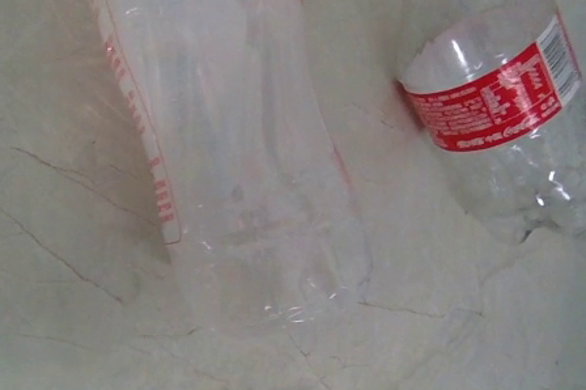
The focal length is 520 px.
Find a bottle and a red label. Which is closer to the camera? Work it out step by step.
Bottle: at (200, 24), depth ~ 11.8 cm
Red label: at (495, 109), depth ~ 19.5 cm
Comparison: 11.8 < 19.5
Answer: bottle
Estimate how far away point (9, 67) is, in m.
0.139
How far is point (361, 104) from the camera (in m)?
0.219
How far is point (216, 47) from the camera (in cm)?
12.0
